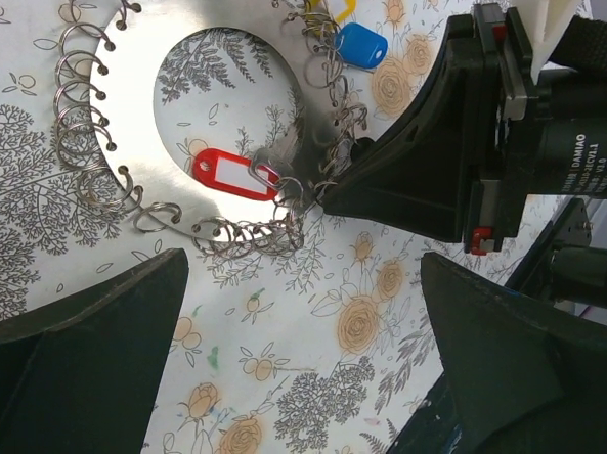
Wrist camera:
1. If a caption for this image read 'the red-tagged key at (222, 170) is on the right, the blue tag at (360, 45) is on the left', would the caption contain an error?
Yes.
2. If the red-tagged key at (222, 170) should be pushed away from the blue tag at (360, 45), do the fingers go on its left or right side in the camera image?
Right.
